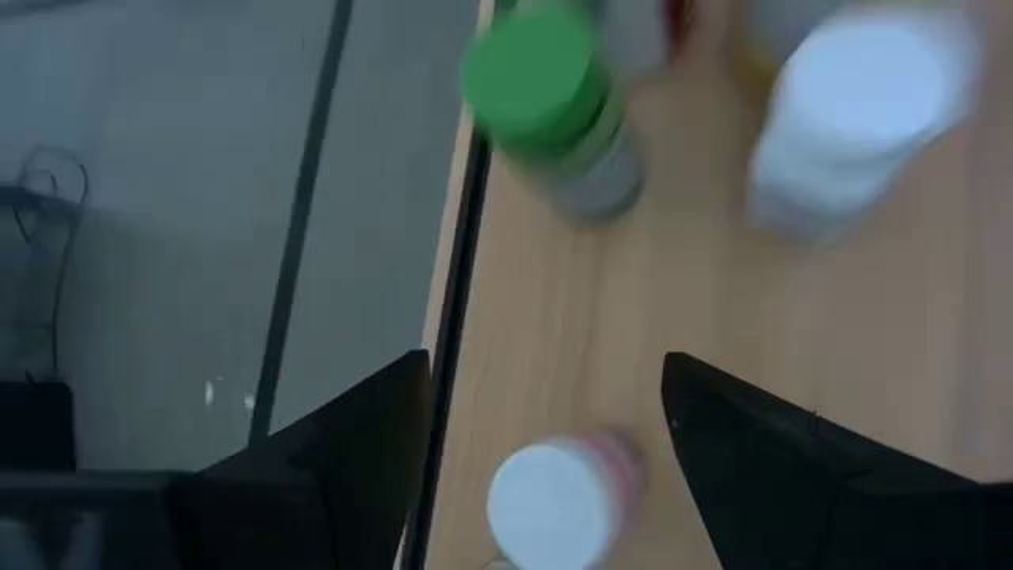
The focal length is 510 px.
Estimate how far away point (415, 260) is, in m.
1.341
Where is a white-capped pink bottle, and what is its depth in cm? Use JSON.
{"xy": [551, 499], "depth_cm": 14.9}
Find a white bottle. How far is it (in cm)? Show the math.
Position in the image: (865, 95)
Edge pixels: (797, 49), (904, 163)
Apparent span = sqrt((904 - 797)^2 + (163 - 49)^2) = 156 px
Physical span: about 4.0 cm
Depth = focal length * physical span / apparent span = 510 * 4.0 / 156 = 13.1 cm
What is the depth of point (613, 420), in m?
0.220
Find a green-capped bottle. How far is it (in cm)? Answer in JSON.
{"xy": [545, 79], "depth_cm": 14.7}
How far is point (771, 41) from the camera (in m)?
0.194
